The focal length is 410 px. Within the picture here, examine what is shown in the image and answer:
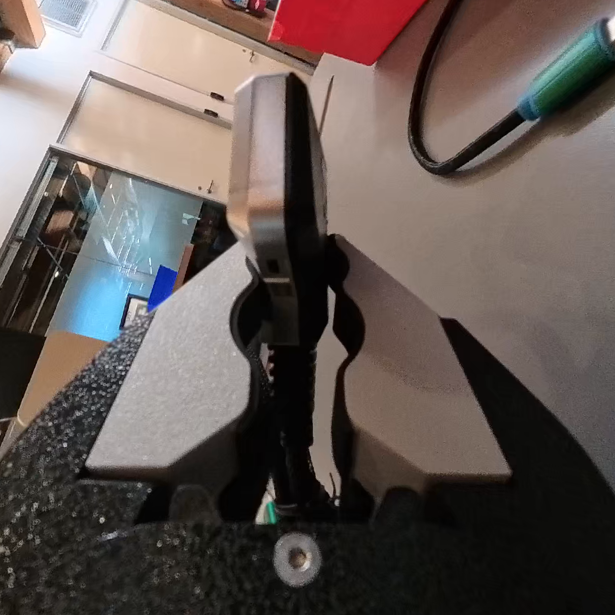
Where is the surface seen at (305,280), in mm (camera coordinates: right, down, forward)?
(-1, -7, 100)

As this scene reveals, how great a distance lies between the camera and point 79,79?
387.4 centimetres

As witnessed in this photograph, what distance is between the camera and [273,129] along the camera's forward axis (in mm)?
80

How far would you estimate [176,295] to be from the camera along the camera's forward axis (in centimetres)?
10.0

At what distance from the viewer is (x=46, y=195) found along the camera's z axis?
11.925 ft

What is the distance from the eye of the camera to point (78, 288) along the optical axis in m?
3.61

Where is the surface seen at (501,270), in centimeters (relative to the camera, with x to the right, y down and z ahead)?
(7.2, -1.5, 15.3)

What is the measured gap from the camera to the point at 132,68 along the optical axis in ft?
13.40

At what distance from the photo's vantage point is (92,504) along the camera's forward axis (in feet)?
0.20

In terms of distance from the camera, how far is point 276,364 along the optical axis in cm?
11.6

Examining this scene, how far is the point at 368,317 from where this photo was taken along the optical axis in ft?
0.31

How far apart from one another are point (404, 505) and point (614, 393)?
0.255ft

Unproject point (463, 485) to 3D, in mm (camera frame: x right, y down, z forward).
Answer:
(24, 27, 65)
